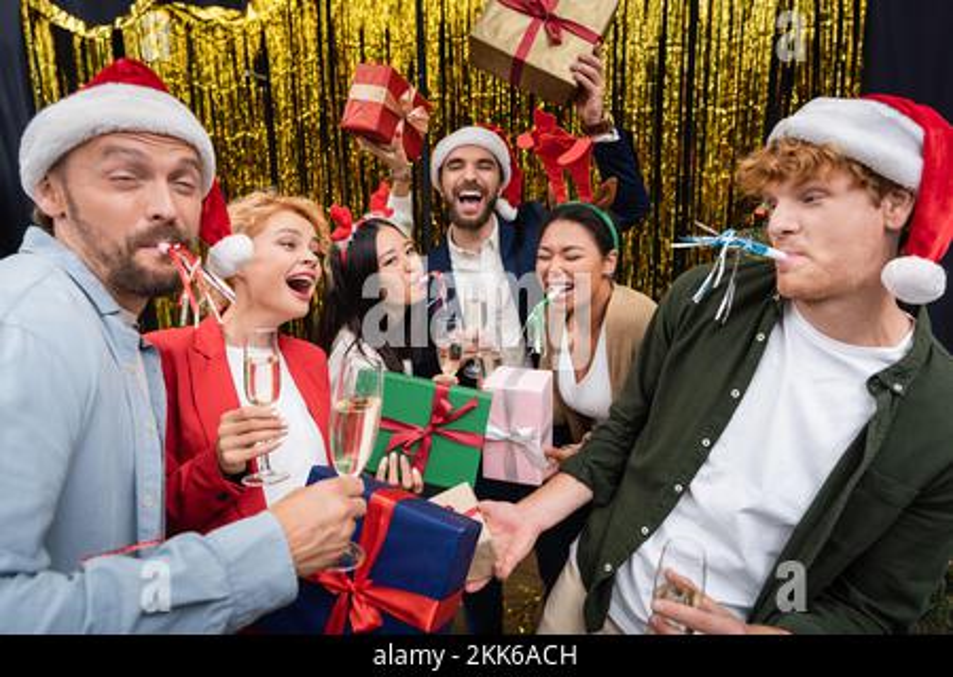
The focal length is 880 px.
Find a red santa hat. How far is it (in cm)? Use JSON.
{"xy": [113, 115], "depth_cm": 111.4}
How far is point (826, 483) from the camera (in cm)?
113.7
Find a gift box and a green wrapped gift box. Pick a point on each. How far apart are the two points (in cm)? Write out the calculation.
Gift box: at (388, 572), depth ≈ 107.5 cm
Green wrapped gift box: at (433, 428), depth ≈ 143.8 cm
Offset in the image plane ≈ 14.3 cm
Depth offset = 143.8 - 107.5 = 36.3 cm
Total distance = sqrt(offset in the image plane^2 + depth offset^2) = sqrt(14.3^2 + 36.3^2) = 39.0 cm
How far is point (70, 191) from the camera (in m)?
1.106
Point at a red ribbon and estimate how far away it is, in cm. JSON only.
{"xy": [373, 595], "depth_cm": 107.2}
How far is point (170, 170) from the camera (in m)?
1.152
